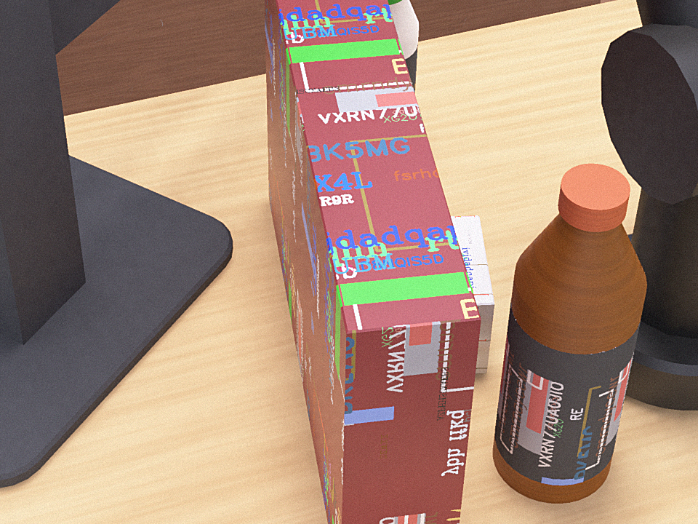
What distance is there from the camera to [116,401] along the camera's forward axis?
0.870 m

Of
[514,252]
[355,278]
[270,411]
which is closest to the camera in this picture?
[355,278]

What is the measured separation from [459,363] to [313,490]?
174 millimetres

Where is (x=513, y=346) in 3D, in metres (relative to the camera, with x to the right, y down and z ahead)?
(0.077, 0.039, 0.775)

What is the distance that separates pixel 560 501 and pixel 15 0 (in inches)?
14.09

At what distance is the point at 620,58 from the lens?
780 millimetres

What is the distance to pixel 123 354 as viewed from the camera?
2.888 feet

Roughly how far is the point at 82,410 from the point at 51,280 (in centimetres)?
7.6

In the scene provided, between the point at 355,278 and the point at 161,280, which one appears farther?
the point at 161,280

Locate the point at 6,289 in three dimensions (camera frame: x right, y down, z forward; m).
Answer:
(-0.177, 0.014, 0.857)

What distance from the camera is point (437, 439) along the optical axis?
0.718 m

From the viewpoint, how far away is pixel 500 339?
90.6 centimetres

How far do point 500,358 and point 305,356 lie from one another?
0.379 feet

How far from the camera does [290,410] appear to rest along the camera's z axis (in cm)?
86.7

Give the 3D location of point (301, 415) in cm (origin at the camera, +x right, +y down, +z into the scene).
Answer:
(-2.5, 8.0, 86.5)

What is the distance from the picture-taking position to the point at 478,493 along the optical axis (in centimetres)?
83.1

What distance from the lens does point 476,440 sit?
33.67 inches

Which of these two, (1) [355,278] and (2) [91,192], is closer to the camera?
(1) [355,278]

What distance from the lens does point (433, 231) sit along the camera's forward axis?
0.704 metres

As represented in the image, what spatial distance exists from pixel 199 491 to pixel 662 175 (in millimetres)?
276

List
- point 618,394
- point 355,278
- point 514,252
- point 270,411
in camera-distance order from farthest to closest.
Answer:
1. point 514,252
2. point 270,411
3. point 618,394
4. point 355,278

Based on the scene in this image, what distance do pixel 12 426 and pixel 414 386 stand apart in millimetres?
253
